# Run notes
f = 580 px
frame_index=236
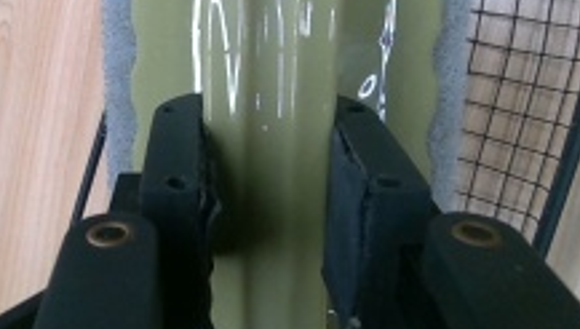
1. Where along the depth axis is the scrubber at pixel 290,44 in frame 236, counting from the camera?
Around 9.0 centimetres.
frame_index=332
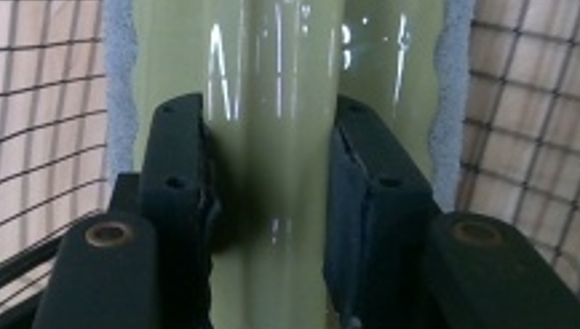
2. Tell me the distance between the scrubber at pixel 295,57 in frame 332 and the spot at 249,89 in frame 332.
Around 0.9 centimetres.
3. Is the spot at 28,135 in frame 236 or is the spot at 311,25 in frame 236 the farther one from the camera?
The spot at 28,135 in frame 236.
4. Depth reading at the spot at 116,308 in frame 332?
Around 6.0 centimetres.
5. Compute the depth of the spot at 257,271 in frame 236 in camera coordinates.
Around 9.9 centimetres.
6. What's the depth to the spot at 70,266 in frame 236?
Around 6.4 centimetres.
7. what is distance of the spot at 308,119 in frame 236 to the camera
Around 9.3 centimetres.
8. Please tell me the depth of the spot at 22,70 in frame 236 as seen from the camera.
Around 37.2 centimetres.
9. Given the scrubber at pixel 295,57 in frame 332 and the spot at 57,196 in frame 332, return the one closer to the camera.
The scrubber at pixel 295,57 in frame 332.
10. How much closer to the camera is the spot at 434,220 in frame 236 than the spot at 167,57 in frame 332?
2.7 centimetres.
